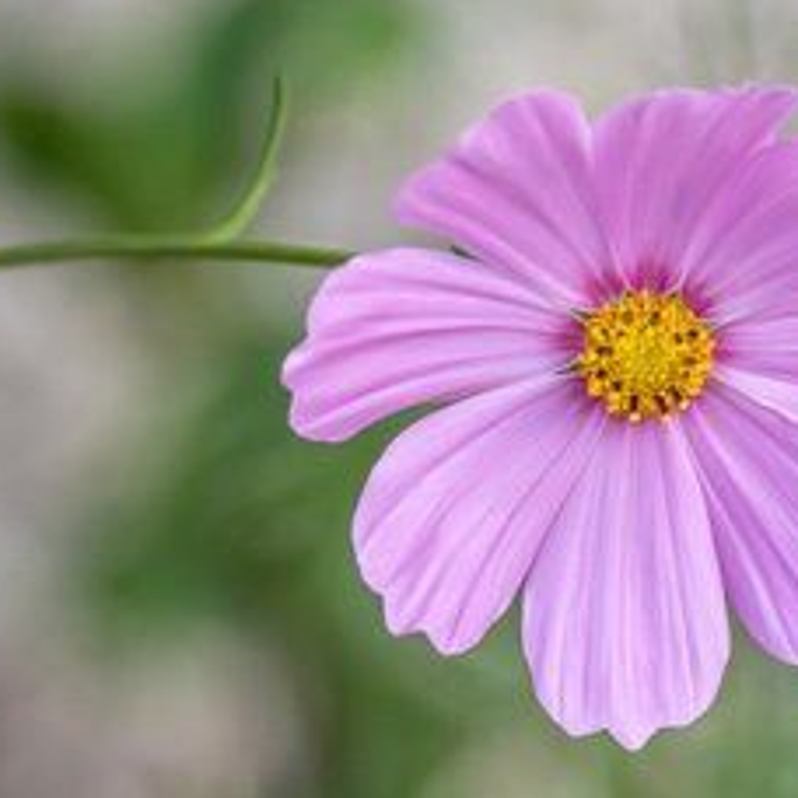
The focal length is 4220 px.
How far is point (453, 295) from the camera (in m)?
0.385
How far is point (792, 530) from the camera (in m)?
0.407
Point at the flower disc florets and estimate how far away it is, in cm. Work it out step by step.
Location: (645, 355)
Edge pixels: (579, 369), (712, 341)
Size in pixels = √((712 − 579)² + (369 − 341)²) = 136 px
Actual size ≈ 1.3 cm
Distance = focal length × actual size / size in pixels = 4220 × 1.3 / 136 = 40.3 cm
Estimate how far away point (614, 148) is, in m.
0.373
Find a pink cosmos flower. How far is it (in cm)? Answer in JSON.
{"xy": [656, 397], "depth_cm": 41.1}
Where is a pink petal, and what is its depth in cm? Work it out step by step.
Location: (628, 593)
Edge pixels: (617, 740), (649, 421)
Size in pixels = √((649 − 617)² + (740 − 421)²) = 321 px
Actual size ≈ 3.0 cm
Distance = focal length × actual size / size in pixels = 4220 × 3.0 / 321 = 39.4 cm
